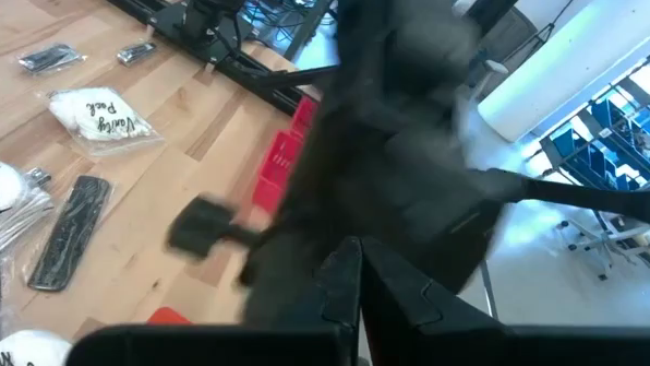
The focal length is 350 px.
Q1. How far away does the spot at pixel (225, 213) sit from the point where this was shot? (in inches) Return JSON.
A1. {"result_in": 10.8}

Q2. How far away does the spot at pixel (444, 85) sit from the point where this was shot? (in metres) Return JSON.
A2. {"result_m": 0.188}

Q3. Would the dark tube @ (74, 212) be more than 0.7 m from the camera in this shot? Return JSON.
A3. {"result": false}

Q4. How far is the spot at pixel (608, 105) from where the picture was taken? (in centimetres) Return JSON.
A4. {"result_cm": 389.0}

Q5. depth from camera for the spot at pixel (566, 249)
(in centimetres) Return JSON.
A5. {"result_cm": 332.5}

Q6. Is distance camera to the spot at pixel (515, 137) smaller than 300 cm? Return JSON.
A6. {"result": false}

